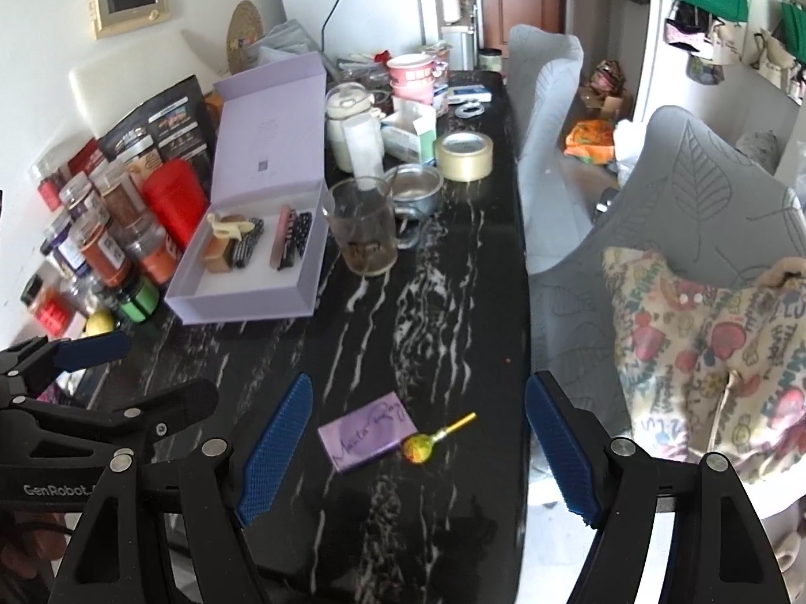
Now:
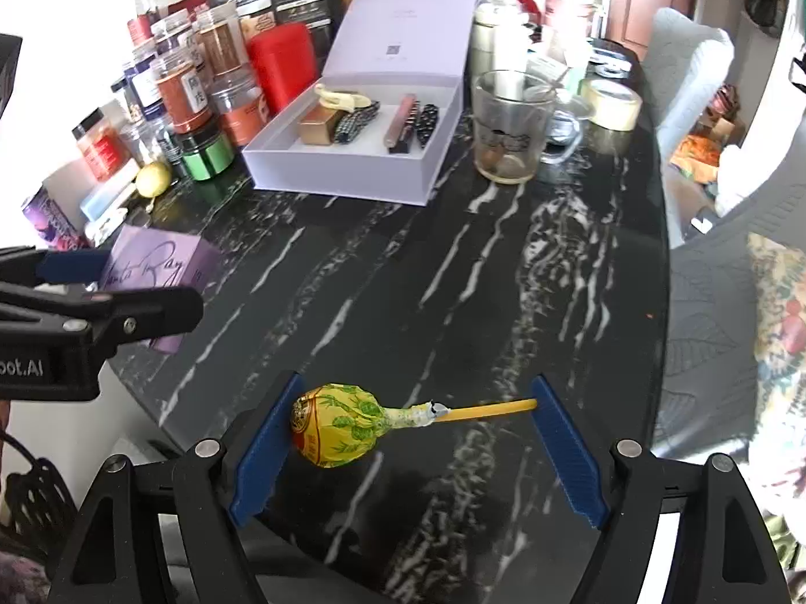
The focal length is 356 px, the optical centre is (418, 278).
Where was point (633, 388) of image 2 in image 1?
[500, 424]
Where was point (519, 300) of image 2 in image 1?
[395, 378]
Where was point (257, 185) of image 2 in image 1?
[184, 321]
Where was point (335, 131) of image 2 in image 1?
[231, 259]
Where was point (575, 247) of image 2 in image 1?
[436, 319]
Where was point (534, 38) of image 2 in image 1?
[387, 110]
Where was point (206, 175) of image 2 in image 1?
[142, 316]
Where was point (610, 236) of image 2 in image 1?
[467, 298]
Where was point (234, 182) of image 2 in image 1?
[166, 320]
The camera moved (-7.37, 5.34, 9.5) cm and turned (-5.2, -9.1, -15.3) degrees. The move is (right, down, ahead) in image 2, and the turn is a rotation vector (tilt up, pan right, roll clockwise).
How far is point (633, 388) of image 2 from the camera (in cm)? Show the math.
Match in image 1: (500, 424)
Lens distortion: too large to triangulate
Depth by eye ≈ 23.4 cm
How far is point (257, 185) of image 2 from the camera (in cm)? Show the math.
Match in image 1: (184, 321)
Lens distortion: too large to triangulate
Depth by eye ≈ 40.5 cm
